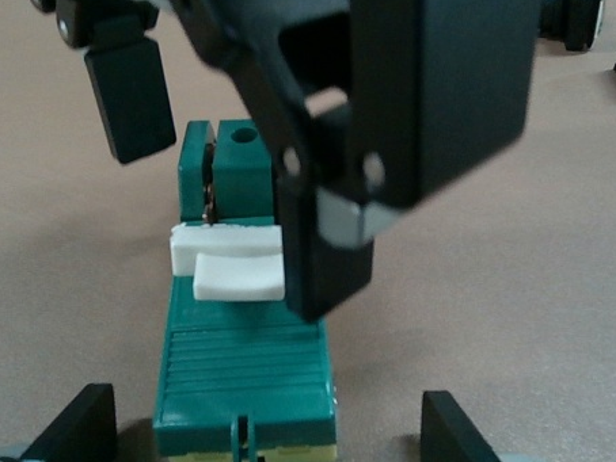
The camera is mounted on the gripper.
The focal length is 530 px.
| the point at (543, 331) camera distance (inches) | 6.8 |
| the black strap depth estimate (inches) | Not visible. |
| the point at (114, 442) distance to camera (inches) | 5.8 |
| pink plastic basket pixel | No pink plastic basket in this image. |
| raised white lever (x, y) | (232, 266) |
